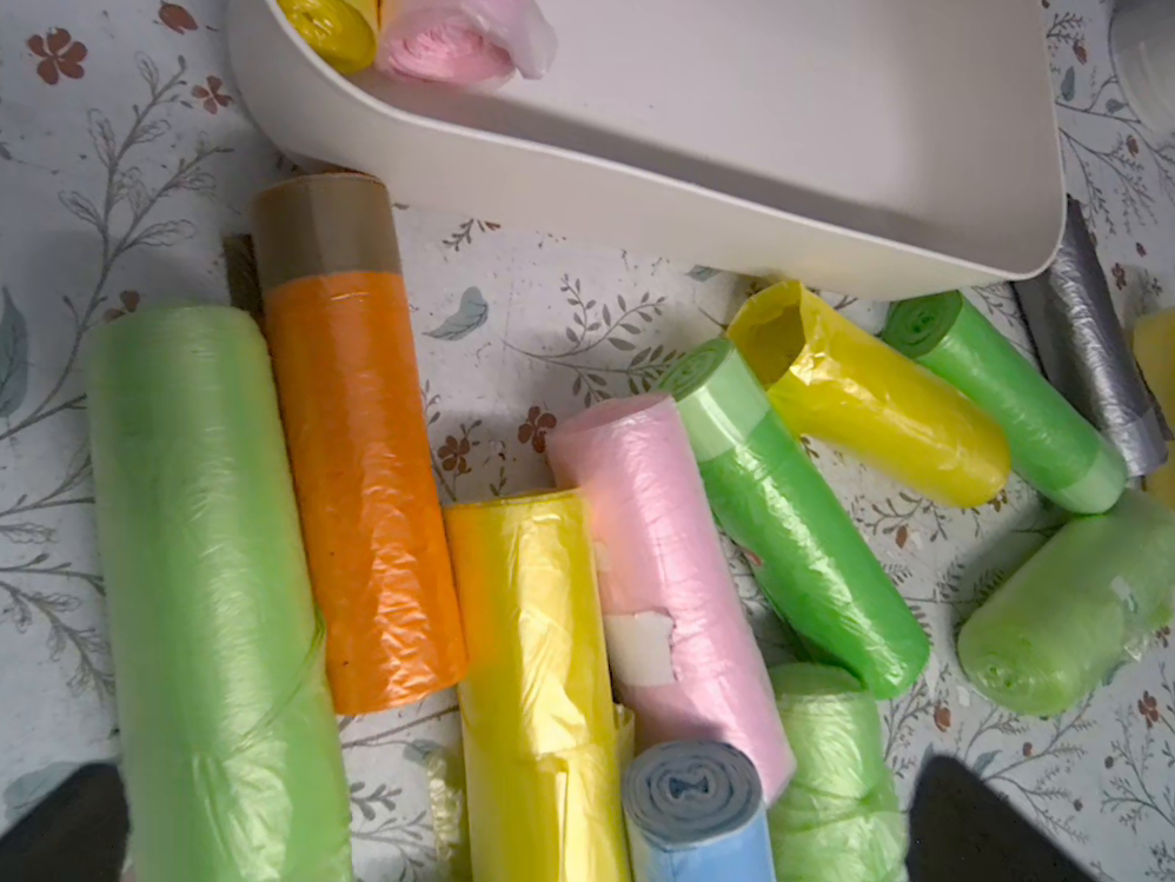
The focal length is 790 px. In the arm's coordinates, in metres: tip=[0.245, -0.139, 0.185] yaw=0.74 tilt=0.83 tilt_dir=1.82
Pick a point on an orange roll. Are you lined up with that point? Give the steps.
Orange roll: at (358, 477)
Where the gripper would land if lowered straight down: (287, 675)
Error right in the picture ≈ 0.017 m
Error up in the picture ≈ 0.048 m
Picture right, in the arm's axes = (cos(yaw), sin(yaw)) = (cos(0.74), sin(0.74)) = (0.738, 0.674)
Picture up, in the arm's axes = (-sin(yaw), cos(yaw)) = (-0.674, 0.738)
Move = error right × picture right + error up × picture up = 0.017 × (0.738, 0.674) + 0.048 × (-0.674, 0.738) = (-0.020, 0.047) m
Goal = tip + move = (0.245, -0.139) + (-0.020, 0.047) = (0.225, -0.092) m
Length of the move = √((-0.020)² + 0.047²) = 0.051 m
Lined up (within 0.02 m)? 0.051 ≥ 0.02, so no
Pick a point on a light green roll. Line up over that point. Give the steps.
Light green roll: at (213, 628)
Where the gripper would land if lowered straight down: (287, 675)
Error right in the picture ≈ -0.020 m
Error up in the picture ≈ 0.012 m
Picture right, in the arm's axes = (cos(yaw), sin(yaw)) = (cos(0.74), sin(0.74)) = (0.738, 0.674)
Picture up, in the arm's axes = (-sin(yaw), cos(yaw)) = (-0.674, 0.738)
Move = error right × picture right + error up × picture up = -0.020 × (0.738, 0.674) + 0.012 × (-0.674, 0.738) = (-0.023, -0.005) m
Goal = tip + move = (0.245, -0.139) + (-0.023, -0.005) = (0.222, -0.144) m
Length of the move = √((-0.023)² + (-0.005)²) = 0.024 m
Lined up before the move (within 0.02 m)? 0.024 ≥ 0.02, so no
